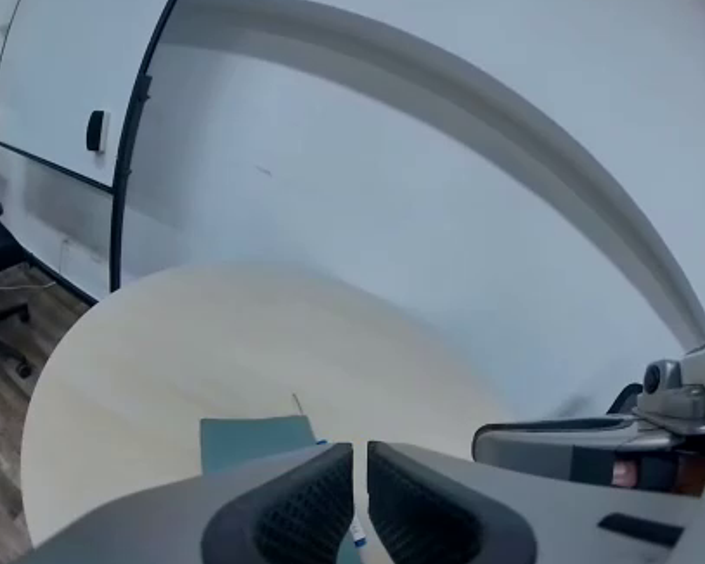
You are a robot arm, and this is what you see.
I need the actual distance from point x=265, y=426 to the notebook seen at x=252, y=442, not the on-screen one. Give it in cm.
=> 3.4 centimetres
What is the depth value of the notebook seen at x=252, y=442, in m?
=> 0.299 metres
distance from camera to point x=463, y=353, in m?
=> 1.036 metres
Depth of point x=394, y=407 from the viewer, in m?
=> 0.492 metres
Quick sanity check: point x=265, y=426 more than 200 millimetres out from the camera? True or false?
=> True
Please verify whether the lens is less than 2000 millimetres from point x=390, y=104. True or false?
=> True
